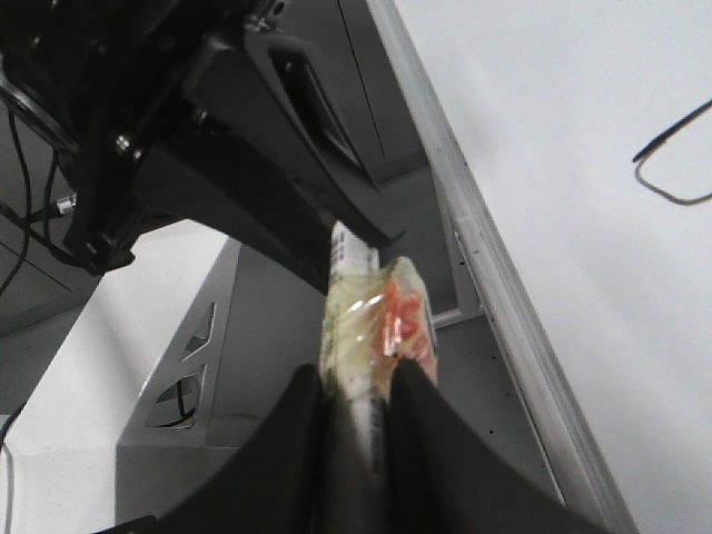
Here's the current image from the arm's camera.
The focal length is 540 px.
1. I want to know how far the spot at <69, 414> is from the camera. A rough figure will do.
About 48 centimeters
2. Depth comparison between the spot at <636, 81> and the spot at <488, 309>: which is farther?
The spot at <488, 309>
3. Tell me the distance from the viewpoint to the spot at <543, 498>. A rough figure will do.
About 7 centimeters
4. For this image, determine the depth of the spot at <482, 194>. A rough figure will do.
About 27 centimeters
